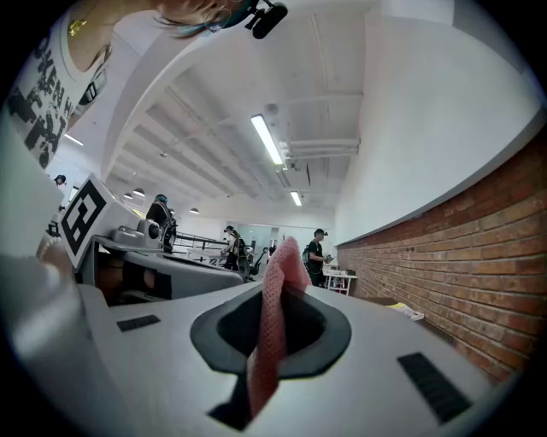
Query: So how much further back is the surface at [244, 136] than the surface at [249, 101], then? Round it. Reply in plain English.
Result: Around 1.0 m, I think.
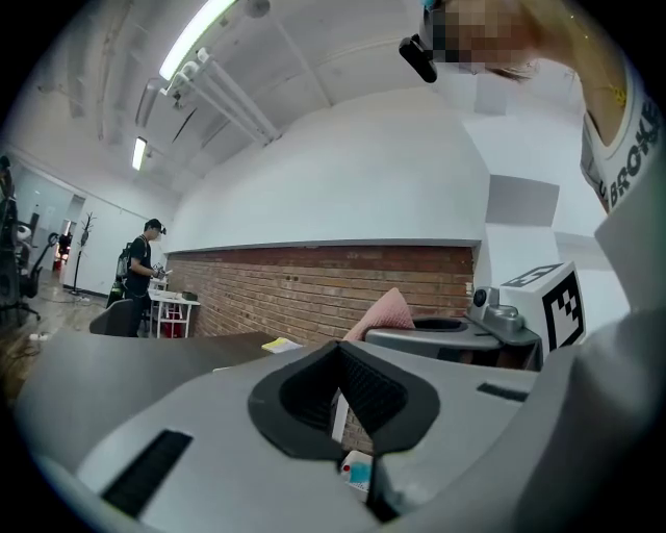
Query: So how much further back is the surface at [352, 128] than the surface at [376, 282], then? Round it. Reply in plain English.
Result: Around 0.2 m, I think.
